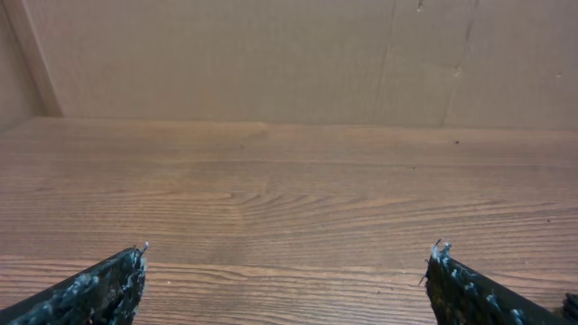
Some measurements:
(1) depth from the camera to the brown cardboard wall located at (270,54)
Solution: 560 millimeters
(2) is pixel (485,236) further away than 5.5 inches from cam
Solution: yep
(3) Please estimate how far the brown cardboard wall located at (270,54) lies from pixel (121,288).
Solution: 536 millimeters
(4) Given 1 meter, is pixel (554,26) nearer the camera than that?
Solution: yep
